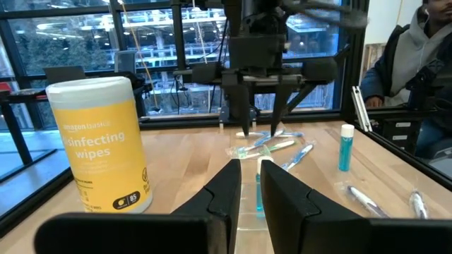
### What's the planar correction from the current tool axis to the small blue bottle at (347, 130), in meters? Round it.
It's 0.22 meters to the right and 0.10 meters down in the gripper's frame.

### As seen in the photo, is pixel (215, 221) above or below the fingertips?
Pixel (215, 221) appears below the fingertips in the photo.

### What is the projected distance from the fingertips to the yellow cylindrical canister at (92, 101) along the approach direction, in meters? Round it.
The yellow cylindrical canister at (92, 101): 0.19 meters.

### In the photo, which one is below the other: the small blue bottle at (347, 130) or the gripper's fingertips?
In the photo, the gripper's fingertips are below the small blue bottle at (347, 130).

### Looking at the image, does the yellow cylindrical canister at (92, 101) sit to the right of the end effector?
Nope.

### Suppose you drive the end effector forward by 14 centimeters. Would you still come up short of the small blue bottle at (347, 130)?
Yep.

